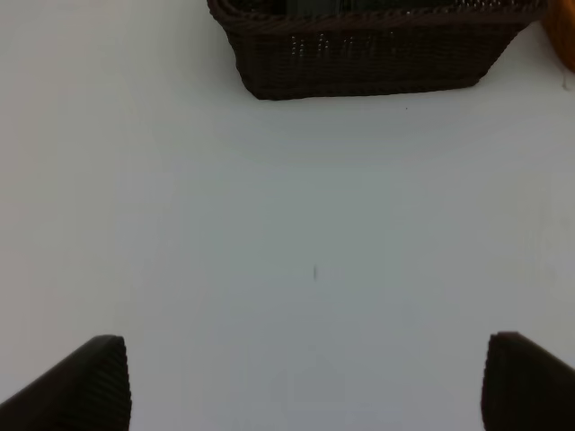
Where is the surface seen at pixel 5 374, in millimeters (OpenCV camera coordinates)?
(-192, 104, 369)

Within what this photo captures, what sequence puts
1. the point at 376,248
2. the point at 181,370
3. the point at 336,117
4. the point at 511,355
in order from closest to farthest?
the point at 511,355 → the point at 181,370 → the point at 376,248 → the point at 336,117

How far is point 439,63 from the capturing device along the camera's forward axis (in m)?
0.51

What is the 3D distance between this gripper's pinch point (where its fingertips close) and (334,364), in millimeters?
275

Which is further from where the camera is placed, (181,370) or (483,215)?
(483,215)

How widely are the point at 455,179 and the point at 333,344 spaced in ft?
0.65

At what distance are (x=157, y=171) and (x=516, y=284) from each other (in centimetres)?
31.1

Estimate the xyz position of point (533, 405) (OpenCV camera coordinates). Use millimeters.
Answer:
(44, 34, 100)

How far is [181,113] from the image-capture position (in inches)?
20.33

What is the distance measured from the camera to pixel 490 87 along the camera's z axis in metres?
0.56

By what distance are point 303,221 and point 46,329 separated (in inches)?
8.22

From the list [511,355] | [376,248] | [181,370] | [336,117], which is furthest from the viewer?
[336,117]

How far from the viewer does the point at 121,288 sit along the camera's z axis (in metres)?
0.41

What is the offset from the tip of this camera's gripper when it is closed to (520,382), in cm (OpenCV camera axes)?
(4.0, 0.1, -1.9)

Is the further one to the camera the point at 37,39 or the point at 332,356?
the point at 37,39

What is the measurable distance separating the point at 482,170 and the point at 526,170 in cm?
4.2

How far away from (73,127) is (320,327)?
288mm

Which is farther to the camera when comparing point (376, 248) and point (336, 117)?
point (336, 117)

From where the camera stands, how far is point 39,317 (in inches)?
15.48

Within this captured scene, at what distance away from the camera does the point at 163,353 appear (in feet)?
1.26

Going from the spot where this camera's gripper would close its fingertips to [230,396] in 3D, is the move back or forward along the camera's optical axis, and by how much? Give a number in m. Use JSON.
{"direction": "forward", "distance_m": 0.246}

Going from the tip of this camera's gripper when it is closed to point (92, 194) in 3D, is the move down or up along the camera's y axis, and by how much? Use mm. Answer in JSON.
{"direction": "up", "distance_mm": 51}

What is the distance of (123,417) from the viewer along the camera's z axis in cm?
11.9

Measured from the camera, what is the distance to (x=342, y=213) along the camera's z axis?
462mm

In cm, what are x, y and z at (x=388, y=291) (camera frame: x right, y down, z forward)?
(7.4, 5.6, 42.2)

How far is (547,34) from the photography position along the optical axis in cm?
61.5

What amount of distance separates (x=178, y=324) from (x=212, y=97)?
237 millimetres
